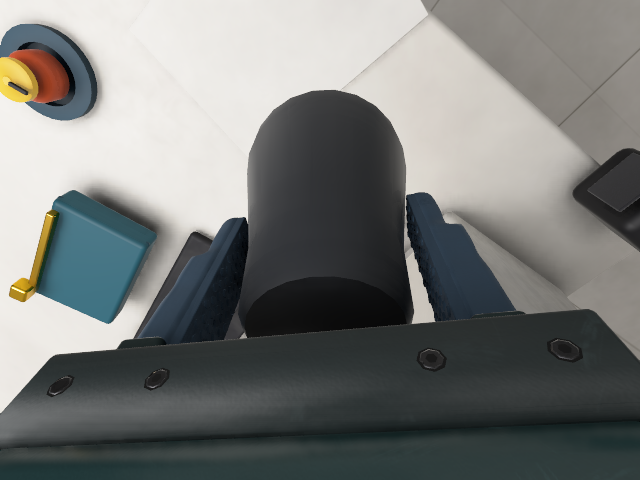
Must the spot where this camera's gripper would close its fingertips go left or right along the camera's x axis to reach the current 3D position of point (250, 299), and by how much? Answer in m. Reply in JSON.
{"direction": "left", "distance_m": 0.023}

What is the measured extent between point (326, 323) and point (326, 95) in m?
0.108

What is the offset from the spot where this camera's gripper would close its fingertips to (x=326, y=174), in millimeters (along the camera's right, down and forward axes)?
(-1, -16, -34)

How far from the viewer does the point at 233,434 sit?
53mm

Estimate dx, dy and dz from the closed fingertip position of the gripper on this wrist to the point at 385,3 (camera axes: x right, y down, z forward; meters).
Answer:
(0.072, -0.265, 0.235)

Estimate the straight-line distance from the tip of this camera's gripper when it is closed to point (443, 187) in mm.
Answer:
401

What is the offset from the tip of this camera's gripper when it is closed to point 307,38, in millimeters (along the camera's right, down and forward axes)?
(-18, -238, 258)

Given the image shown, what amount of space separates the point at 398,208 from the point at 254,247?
0.057m

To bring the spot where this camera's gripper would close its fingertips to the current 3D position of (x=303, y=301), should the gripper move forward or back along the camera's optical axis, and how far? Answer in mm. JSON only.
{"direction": "back", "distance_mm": 57}

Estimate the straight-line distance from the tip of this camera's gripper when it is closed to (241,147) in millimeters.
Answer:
375

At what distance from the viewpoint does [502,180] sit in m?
0.492

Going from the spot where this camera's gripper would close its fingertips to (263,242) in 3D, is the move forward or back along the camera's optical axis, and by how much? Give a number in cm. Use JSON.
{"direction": "back", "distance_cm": 4.6}

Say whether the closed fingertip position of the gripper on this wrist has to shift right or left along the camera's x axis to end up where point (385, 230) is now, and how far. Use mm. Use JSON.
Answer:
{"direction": "right", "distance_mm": 18}

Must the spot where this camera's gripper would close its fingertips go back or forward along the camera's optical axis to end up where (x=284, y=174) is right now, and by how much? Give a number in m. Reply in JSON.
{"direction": "back", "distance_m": 0.027}

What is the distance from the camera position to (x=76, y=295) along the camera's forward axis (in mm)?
571

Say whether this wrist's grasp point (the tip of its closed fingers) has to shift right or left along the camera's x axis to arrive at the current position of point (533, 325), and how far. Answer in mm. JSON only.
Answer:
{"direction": "right", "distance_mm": 34}

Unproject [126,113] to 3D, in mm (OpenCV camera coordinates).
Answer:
(-271, -177, 473)

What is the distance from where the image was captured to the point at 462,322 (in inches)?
2.46

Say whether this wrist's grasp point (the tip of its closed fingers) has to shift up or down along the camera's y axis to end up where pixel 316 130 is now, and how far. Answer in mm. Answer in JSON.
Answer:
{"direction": "up", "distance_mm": 38}

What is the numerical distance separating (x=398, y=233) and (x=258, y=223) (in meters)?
0.050
